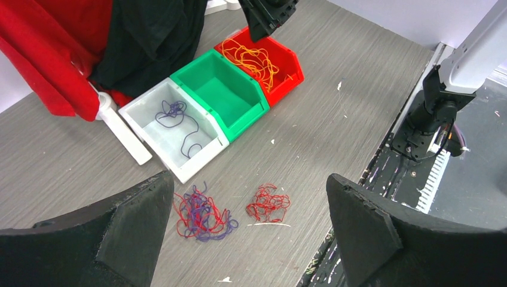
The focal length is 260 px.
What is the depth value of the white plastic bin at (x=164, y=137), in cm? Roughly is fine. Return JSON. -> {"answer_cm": 55}
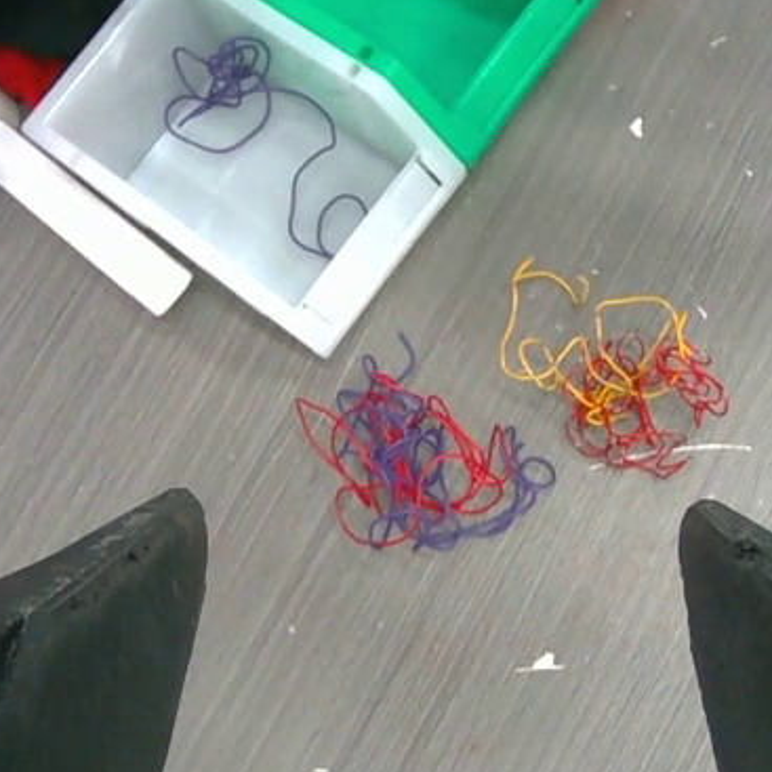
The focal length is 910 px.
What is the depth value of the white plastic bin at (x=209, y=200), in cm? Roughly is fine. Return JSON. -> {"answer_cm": 50}
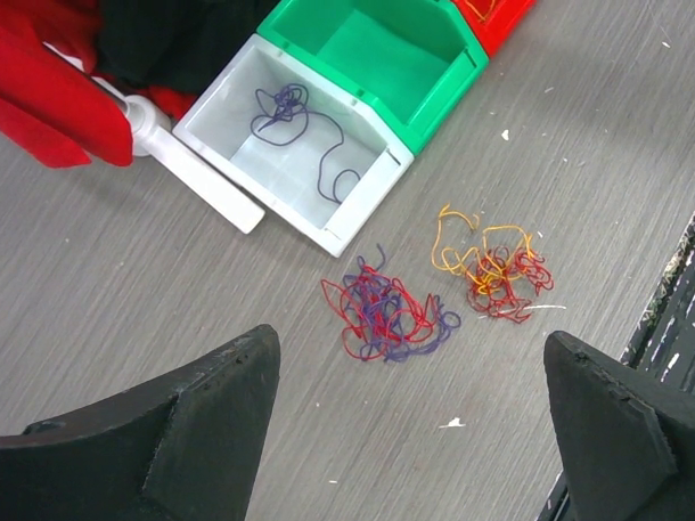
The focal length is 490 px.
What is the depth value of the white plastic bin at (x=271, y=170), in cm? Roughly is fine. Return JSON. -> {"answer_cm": 51}
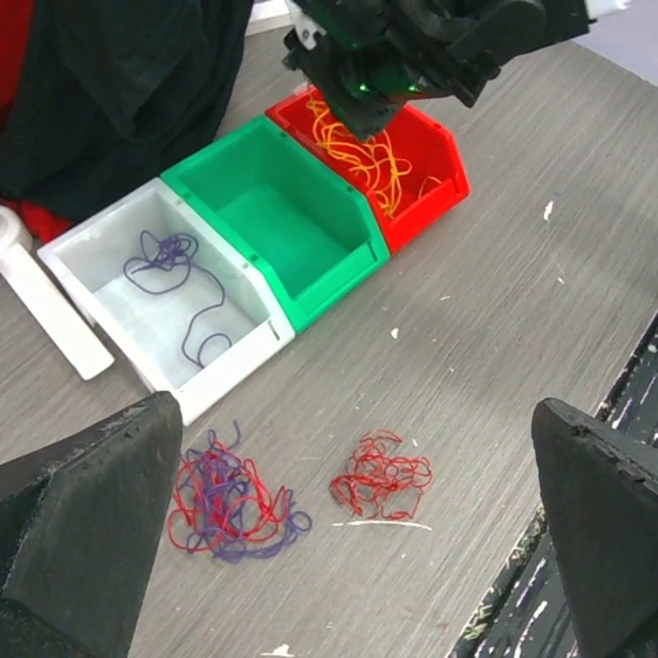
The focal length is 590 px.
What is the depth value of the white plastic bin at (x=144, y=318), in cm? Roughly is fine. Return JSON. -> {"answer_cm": 54}
